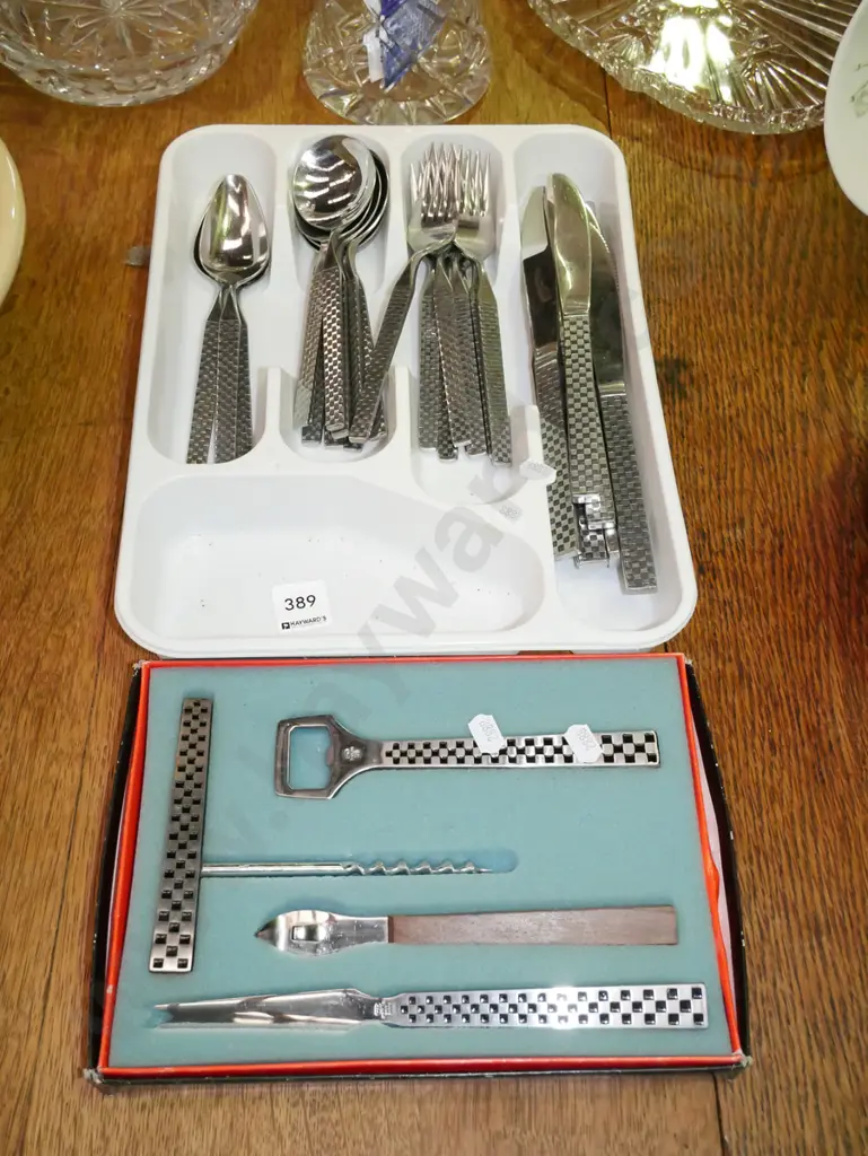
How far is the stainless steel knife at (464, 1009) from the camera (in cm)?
45.1
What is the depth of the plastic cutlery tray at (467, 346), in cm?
60.8
